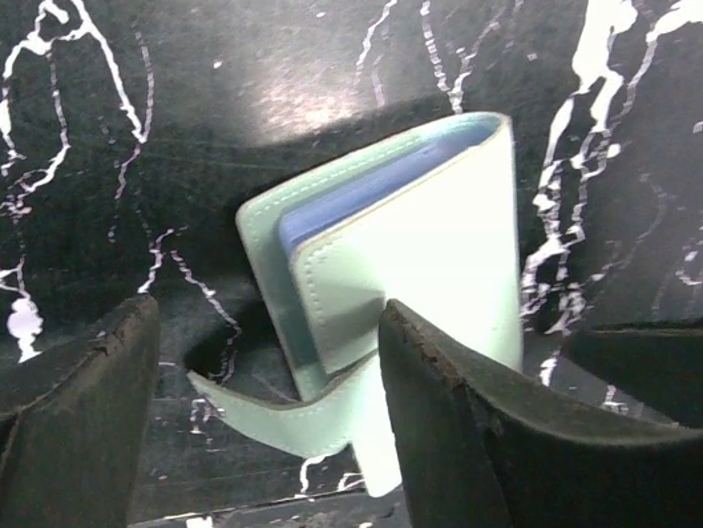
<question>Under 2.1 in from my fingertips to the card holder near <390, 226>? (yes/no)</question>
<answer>yes</answer>
